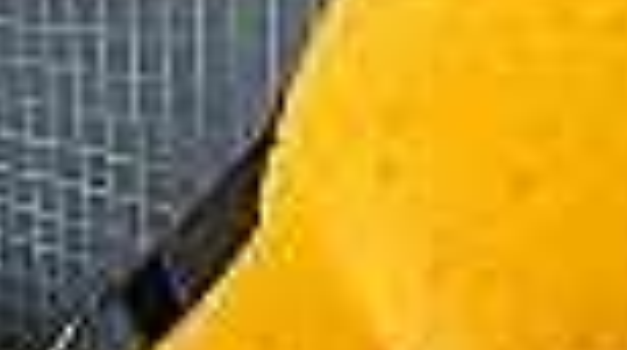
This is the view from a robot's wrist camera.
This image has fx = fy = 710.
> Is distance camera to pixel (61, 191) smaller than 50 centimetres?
nope
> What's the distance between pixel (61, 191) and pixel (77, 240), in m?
That's roughly 0.070 metres.
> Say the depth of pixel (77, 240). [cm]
It's 100.9 centimetres away.
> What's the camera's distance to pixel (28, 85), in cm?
99.6 centimetres or so.
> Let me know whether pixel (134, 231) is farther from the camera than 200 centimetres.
nope
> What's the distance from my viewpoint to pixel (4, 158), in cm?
Looks like 106.8 centimetres.
